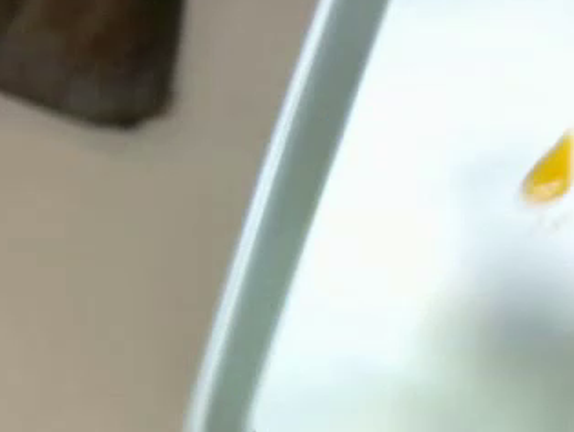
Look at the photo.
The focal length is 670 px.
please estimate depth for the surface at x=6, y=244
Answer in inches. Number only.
10.9
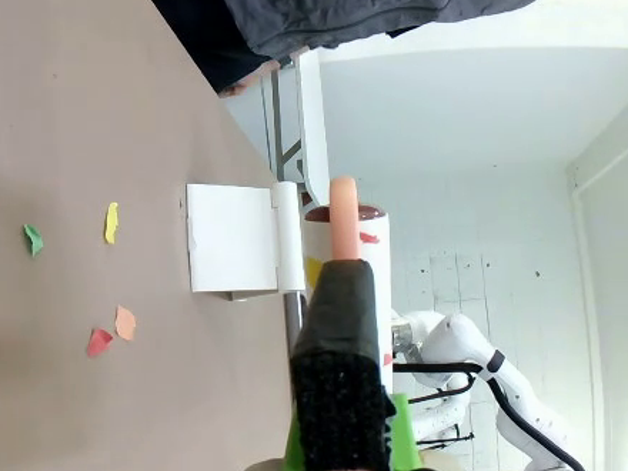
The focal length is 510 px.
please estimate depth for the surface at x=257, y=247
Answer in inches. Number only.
19.4
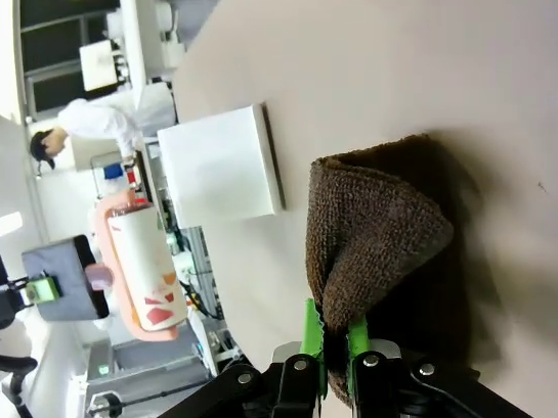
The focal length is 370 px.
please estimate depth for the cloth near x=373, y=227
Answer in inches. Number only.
4.8
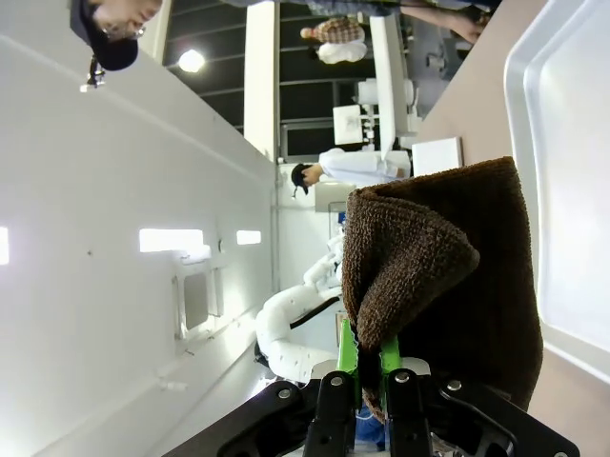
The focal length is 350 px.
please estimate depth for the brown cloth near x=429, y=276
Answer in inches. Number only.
4.3
